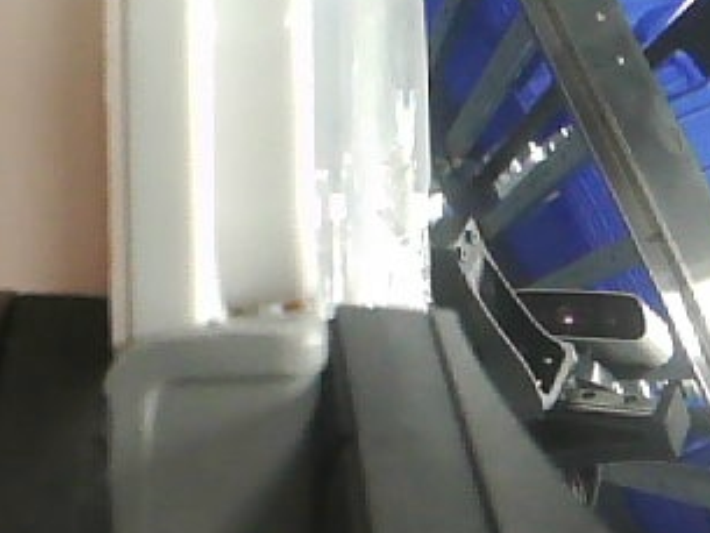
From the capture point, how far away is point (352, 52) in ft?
0.55

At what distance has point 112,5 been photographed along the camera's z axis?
0.317 ft

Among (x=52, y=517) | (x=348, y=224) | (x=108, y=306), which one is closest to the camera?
(x=52, y=517)

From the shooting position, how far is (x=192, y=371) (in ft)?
0.31

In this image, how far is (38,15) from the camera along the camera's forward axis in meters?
0.11

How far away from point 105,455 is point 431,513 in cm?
2.5

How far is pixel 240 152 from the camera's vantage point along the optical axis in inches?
3.80

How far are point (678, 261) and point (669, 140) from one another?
0.10 m

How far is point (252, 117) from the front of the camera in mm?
97

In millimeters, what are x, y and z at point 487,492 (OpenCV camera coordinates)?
(9, 16, 86)

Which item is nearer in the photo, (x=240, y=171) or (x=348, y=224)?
(x=240, y=171)

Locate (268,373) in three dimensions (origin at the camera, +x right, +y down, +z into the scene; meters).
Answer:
(-0.007, 0.009, 0.095)

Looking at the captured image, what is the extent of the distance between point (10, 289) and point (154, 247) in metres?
0.02

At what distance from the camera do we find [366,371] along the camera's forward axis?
0.10 metres

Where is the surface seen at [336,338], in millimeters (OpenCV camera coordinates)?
(-2, 6, 99)

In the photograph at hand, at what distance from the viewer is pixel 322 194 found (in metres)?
0.10

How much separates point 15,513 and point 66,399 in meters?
0.01

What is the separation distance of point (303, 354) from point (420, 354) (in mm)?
11

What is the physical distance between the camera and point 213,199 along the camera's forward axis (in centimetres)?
9.5

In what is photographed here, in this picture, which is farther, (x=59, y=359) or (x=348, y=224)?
(x=348, y=224)

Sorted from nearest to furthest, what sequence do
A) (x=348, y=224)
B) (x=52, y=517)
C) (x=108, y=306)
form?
(x=52, y=517)
(x=108, y=306)
(x=348, y=224)
